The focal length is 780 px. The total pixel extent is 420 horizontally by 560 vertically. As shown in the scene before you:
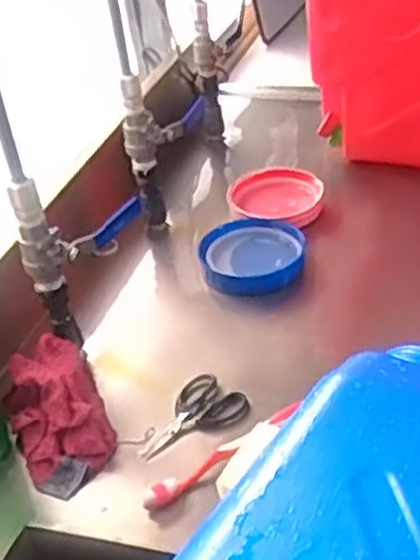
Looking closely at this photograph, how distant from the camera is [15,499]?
2.401 feet

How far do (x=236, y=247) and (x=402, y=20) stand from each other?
326 mm

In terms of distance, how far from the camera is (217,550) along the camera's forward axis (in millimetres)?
421

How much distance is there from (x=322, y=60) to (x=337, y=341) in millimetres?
389

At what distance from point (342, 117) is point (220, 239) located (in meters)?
0.264

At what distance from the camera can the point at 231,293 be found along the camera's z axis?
869 mm

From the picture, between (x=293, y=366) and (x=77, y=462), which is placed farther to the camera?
(x=293, y=366)

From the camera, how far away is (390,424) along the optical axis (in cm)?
46.2

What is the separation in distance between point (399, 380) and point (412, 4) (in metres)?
0.557

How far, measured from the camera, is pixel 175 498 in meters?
0.655

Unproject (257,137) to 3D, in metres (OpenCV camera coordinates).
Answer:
(0.078, -0.230, 1.280)

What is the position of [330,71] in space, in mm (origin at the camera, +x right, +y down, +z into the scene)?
(154, -263, 995)

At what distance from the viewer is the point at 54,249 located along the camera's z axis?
0.729m

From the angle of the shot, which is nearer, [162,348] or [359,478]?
[359,478]

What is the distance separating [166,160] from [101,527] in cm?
79.2

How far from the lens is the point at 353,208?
100.5 cm

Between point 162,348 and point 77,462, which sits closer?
point 77,462

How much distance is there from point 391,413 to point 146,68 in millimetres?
885

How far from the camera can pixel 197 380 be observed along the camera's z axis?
764mm

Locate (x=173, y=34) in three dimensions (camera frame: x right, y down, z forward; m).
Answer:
(-0.051, -0.355, 1.168)

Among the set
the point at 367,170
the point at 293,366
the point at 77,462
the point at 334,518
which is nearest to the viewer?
the point at 334,518

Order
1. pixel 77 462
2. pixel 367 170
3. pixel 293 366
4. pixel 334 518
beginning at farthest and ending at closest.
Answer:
1. pixel 367 170
2. pixel 293 366
3. pixel 77 462
4. pixel 334 518

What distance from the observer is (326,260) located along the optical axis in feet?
2.994
